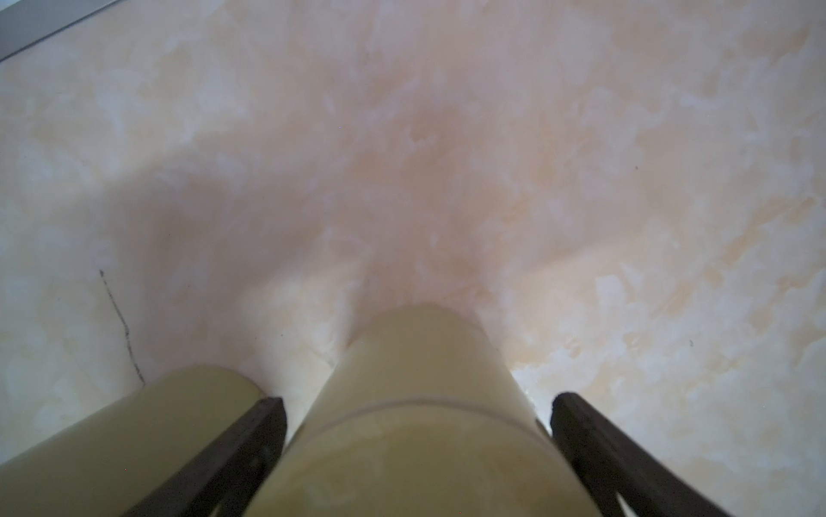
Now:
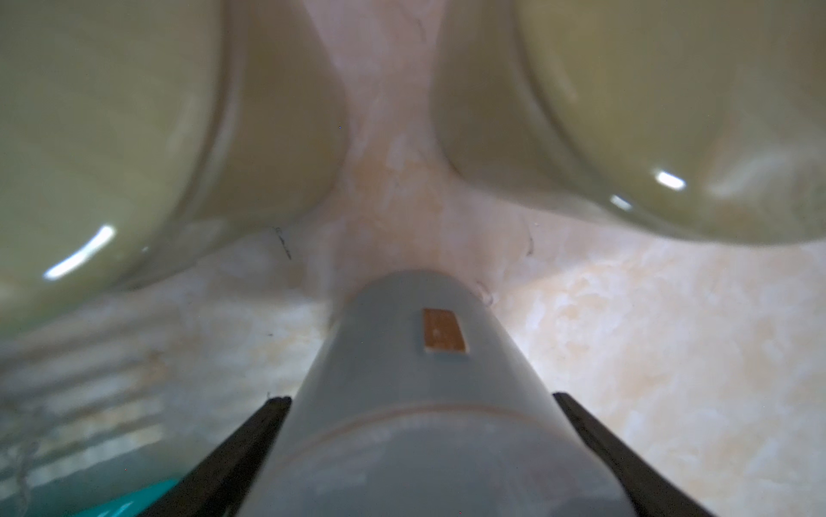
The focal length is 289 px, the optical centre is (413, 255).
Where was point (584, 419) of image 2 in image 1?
on the gripper
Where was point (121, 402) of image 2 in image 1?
out of view
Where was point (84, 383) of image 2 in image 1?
out of view
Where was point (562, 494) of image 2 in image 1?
moved
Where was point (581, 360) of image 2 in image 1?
out of view
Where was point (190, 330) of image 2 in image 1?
out of view
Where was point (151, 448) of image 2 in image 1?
out of view
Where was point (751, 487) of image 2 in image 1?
out of view
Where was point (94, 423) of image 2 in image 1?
out of view
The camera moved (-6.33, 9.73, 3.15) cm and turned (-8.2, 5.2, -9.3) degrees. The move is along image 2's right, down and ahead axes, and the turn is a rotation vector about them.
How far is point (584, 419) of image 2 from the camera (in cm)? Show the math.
Match in image 1: it moves with the camera, so can't triangulate
Estimated depth ≈ 7.9 cm
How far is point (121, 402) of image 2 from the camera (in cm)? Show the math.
Match in image 1: out of view, so can't triangulate
Estimated depth ≈ 12.9 cm
